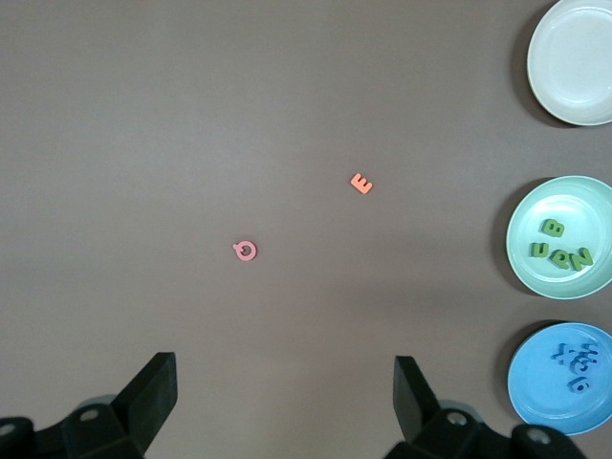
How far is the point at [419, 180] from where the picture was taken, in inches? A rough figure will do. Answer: That's 24 inches.
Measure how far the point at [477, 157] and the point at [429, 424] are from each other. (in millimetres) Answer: About 570 millimetres.
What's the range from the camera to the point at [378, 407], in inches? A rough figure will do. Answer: I'd estimate 25 inches.
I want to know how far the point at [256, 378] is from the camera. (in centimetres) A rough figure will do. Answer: 64 centimetres from the camera.
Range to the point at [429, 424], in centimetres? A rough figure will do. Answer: It's roughly 11 centimetres from the lens.
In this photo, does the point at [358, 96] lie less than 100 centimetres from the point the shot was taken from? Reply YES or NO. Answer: YES
